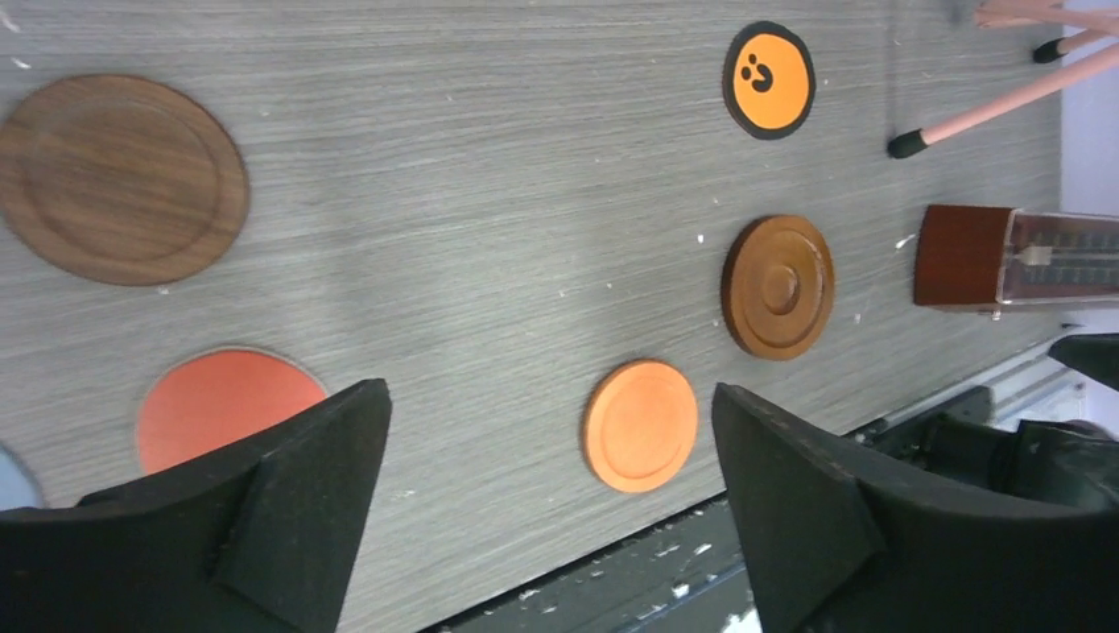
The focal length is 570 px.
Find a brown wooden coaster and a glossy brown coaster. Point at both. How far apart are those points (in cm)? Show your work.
Brown wooden coaster: pixel (122, 168), depth ≈ 24.3 cm
Glossy brown coaster: pixel (779, 276), depth ≈ 42.7 cm
Difference in the image plane ≈ 35.5 cm
Depth difference = 42.7 - 24.3 = 18.4 cm
Distance = √(difference in the image plane² + depth difference²) = √(35.5² + 18.4²) = 40.0 cm
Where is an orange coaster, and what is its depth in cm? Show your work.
Pixel: (643, 412)
Opposite edges: (631, 492), (650, 360)
Size in pixels = √((650 - 631)² + (492 - 360)²) = 133 px
True size ≈ 9.0 cm
Distance = focal length · true size / size in pixels = 570 · 9.0 / 133 = 38.6 cm
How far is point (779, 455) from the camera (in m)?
0.103
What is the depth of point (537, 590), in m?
0.362
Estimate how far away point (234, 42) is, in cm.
26.1
